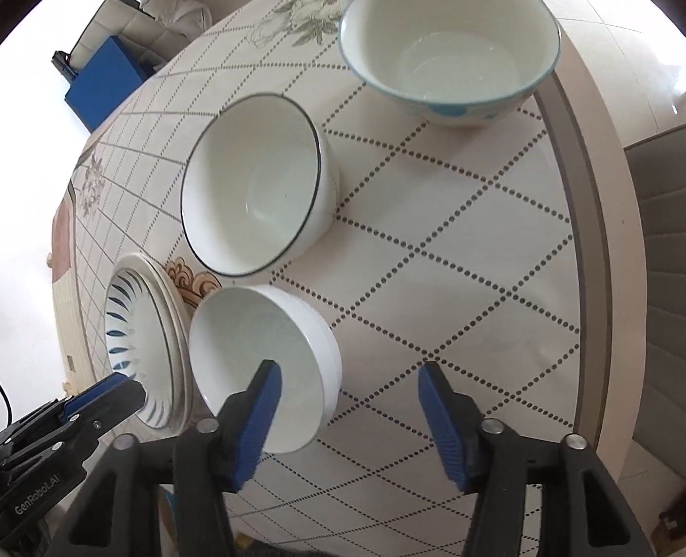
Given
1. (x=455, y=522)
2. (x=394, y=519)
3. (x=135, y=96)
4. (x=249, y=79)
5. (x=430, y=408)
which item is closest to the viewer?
(x=430, y=408)

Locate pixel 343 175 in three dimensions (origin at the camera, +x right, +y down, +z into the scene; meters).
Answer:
(0.000, -0.071, 0.197)

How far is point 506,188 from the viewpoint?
0.15 metres

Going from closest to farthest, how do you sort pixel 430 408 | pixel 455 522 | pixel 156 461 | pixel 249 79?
pixel 156 461
pixel 430 408
pixel 455 522
pixel 249 79

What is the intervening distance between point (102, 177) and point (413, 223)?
530mm

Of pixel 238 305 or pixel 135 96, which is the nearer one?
pixel 238 305

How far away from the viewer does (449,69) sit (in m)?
0.16

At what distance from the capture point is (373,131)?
186mm

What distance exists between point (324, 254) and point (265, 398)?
0.13m

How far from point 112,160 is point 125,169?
2.99 inches

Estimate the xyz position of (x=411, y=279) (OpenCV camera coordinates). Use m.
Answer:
(0.043, 0.001, 0.184)

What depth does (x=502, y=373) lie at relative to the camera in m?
0.16

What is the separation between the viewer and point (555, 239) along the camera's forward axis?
0.472 feet

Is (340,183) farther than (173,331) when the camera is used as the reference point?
No

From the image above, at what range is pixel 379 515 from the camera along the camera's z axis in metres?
0.20

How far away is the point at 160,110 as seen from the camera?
29.2cm

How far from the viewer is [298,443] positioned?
0.16m

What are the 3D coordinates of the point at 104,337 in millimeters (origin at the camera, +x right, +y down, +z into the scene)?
(-431, 100, 407)

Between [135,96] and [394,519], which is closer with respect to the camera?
[394,519]

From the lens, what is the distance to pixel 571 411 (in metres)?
0.14

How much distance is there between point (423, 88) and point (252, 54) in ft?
0.59

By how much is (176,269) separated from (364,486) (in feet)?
0.91

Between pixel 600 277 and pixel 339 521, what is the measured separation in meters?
0.30
